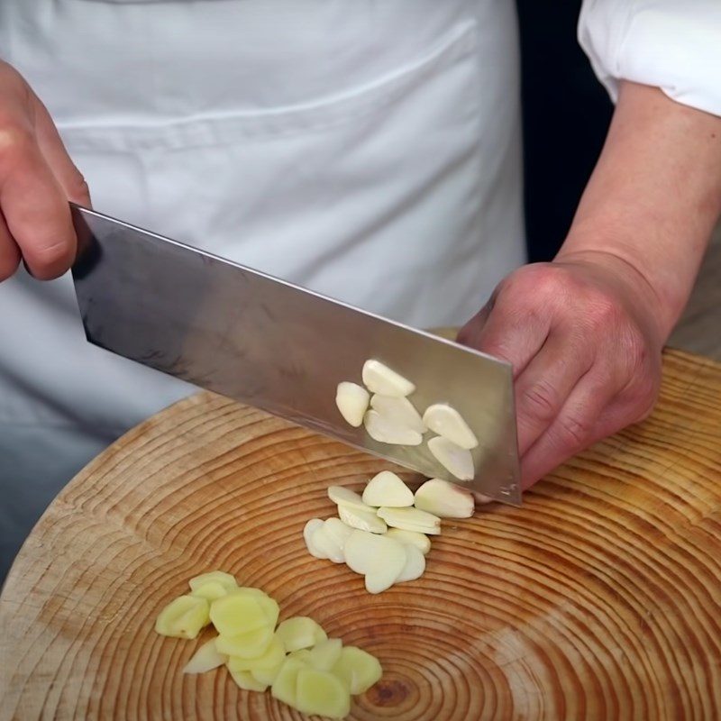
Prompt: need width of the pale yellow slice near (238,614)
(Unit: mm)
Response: 25 millimeters

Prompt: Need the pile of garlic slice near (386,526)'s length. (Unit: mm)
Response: 80 millimeters

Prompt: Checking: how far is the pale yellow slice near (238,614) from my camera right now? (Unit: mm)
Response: 772 millimeters

